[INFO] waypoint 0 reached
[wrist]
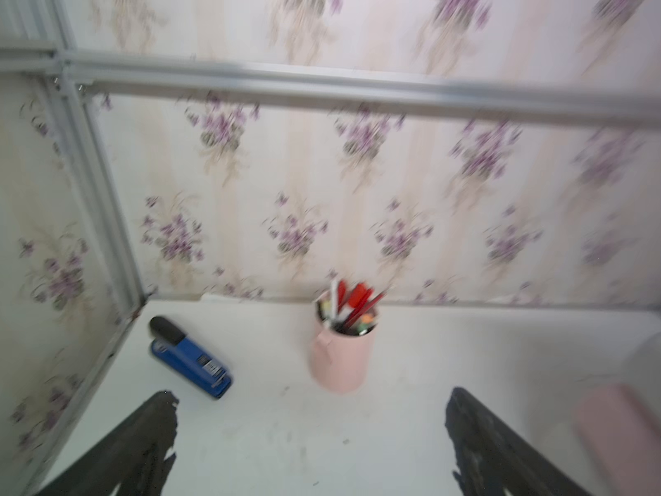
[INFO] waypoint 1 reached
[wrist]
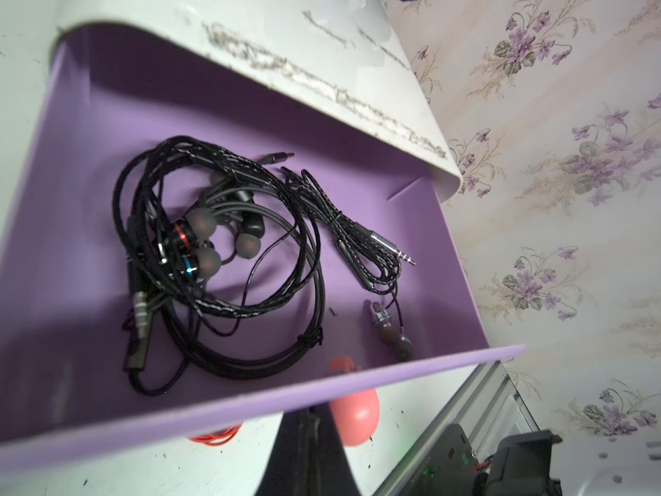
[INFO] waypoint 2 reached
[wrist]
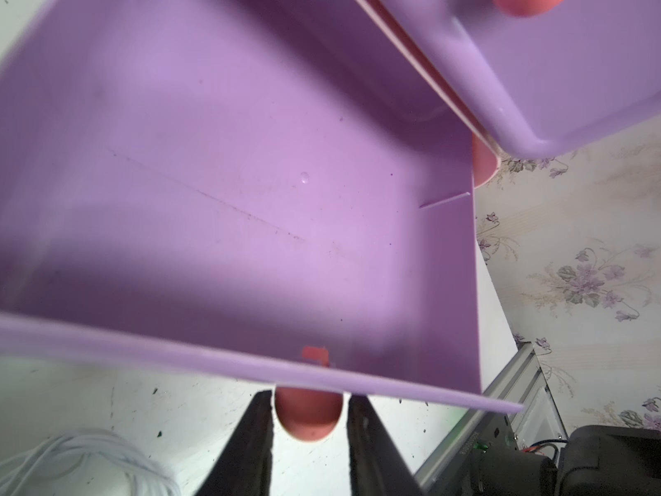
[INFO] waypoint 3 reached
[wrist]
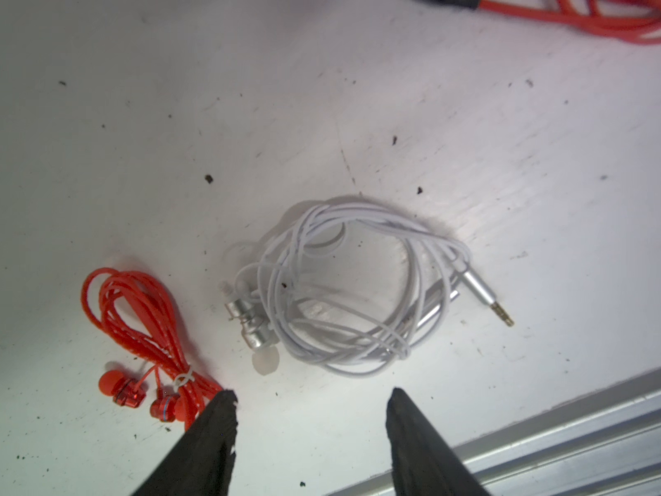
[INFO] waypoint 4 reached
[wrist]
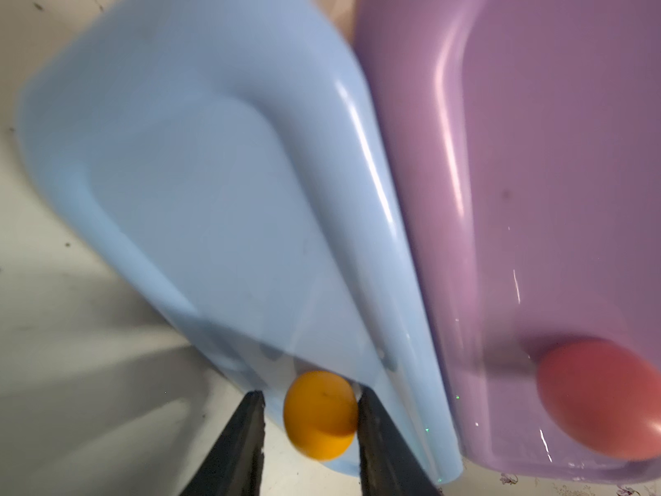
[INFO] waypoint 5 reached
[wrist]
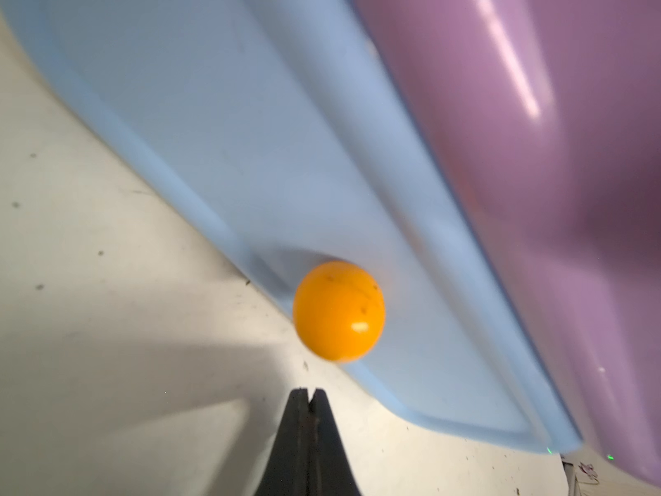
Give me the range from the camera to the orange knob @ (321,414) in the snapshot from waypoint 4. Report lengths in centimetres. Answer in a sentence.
From where the picture was taken, the orange knob @ (321,414) in the snapshot from waypoint 4 is about 8.4 centimetres away.

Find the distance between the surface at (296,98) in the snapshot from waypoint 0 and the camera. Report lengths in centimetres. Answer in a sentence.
The depth of the surface at (296,98) in the snapshot from waypoint 0 is 40.7 centimetres.

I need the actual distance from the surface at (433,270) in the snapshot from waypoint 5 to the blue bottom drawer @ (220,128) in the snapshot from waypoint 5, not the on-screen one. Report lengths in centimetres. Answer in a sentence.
The real-world distance between the surface at (433,270) in the snapshot from waypoint 5 and the blue bottom drawer @ (220,128) in the snapshot from waypoint 5 is approximately 5.3 centimetres.

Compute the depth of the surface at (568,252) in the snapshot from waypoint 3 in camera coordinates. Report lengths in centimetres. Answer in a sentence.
By my estimate, the surface at (568,252) in the snapshot from waypoint 3 is 11.5 centimetres from the camera.

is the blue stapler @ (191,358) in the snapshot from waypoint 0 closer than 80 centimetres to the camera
Yes.

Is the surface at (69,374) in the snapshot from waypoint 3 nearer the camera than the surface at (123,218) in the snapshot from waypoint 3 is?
No.

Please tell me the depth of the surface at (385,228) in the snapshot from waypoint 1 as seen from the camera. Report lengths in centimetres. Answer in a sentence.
Along the camera's viewing axis, the surface at (385,228) in the snapshot from waypoint 1 is 19.7 centimetres out.

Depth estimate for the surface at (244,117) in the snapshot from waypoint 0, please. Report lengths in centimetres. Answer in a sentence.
The camera depth at the surface at (244,117) in the snapshot from waypoint 0 is 40.9 centimetres.

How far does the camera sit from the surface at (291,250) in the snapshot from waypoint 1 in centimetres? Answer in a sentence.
The camera depth at the surface at (291,250) in the snapshot from waypoint 1 is 14.6 centimetres.

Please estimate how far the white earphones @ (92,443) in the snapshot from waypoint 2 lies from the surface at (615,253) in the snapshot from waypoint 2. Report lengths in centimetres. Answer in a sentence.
The surface at (615,253) in the snapshot from waypoint 2 lies at a distance from the white earphones @ (92,443) in the snapshot from waypoint 2 of about 66.8 centimetres.

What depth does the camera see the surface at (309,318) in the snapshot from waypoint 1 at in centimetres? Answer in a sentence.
The camera sees the surface at (309,318) in the snapshot from waypoint 1 at a depth of 14.5 centimetres.

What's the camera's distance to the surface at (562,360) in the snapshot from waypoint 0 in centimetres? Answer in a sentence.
The surface at (562,360) in the snapshot from waypoint 0 sits 54.7 centimetres from the camera.

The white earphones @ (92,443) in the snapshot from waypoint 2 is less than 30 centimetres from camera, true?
Yes.

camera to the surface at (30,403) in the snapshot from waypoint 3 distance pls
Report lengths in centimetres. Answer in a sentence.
Measured from the camera, the surface at (30,403) in the snapshot from waypoint 3 is 15.3 centimetres away.

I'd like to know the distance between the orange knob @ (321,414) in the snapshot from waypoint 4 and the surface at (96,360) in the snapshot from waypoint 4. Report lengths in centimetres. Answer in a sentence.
The orange knob @ (321,414) in the snapshot from waypoint 4 and the surface at (96,360) in the snapshot from waypoint 4 sit about 6.2 centimetres from each other.

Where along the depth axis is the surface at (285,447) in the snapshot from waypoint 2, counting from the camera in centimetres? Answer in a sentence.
From where the picture was taken, the surface at (285,447) in the snapshot from waypoint 2 is about 18.3 centimetres away.

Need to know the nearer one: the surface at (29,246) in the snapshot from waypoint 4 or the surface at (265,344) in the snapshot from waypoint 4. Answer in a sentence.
Looking at the surface at (29,246) in the snapshot from waypoint 4 and the surface at (265,344) in the snapshot from waypoint 4, what sits nearer the lens is the surface at (29,246) in the snapshot from waypoint 4.

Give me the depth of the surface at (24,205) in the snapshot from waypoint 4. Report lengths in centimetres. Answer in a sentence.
The camera depth at the surface at (24,205) in the snapshot from waypoint 4 is 5.6 centimetres.

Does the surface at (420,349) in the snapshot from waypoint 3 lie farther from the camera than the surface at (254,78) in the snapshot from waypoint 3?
Yes.

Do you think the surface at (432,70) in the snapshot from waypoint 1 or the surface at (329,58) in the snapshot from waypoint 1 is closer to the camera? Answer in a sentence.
The surface at (432,70) in the snapshot from waypoint 1 and the surface at (329,58) in the snapshot from waypoint 1 differ in depth, and the closer of them is the surface at (329,58) in the snapshot from waypoint 1.

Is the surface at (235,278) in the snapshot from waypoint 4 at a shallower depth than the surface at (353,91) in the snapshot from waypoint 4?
No.

